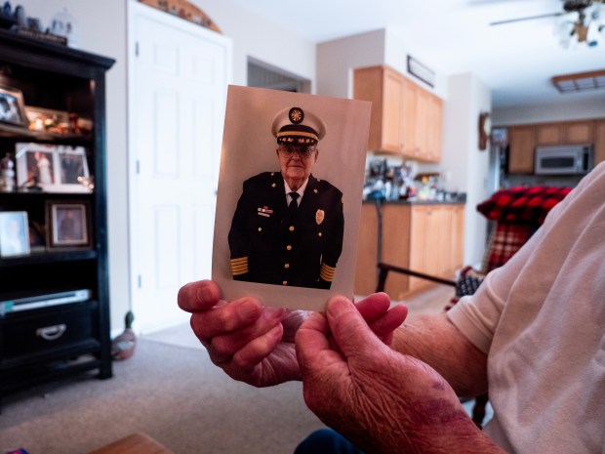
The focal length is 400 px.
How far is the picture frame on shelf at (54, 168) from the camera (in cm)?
203.1
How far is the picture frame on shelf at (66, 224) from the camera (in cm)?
209.8
